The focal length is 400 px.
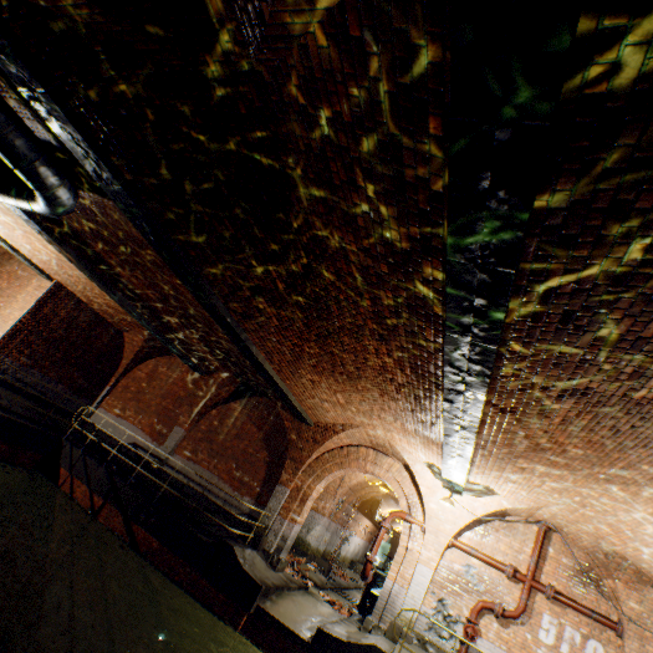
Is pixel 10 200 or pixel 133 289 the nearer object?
pixel 10 200

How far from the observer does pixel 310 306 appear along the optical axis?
677 cm

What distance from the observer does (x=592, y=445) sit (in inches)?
234

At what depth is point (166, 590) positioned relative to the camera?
10.6m

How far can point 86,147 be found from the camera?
4971 mm

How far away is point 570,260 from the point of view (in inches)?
123

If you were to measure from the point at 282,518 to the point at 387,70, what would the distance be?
1312 cm

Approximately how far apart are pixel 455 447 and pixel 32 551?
13.1 metres

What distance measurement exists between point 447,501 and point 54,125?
10.8 meters

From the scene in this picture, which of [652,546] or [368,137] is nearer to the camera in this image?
[368,137]

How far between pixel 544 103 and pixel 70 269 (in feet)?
49.1

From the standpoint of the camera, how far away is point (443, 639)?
1039 centimetres

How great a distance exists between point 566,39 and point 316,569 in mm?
19373

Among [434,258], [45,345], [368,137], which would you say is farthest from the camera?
[45,345]

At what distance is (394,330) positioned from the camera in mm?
5698

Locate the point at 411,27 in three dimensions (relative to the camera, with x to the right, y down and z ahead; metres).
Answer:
(0.49, -1.74, 2.35)

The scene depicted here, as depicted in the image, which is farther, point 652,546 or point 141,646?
point 141,646

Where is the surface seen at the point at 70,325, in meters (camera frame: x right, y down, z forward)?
(-9.87, -0.03, 15.41)

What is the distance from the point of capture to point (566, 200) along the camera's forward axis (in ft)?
8.90

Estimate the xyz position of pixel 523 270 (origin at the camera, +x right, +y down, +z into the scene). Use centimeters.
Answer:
(166, -47, 336)

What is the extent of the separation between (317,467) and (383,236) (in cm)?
1105

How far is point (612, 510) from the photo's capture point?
771 cm

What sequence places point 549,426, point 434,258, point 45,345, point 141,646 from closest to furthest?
1. point 434,258
2. point 549,426
3. point 141,646
4. point 45,345
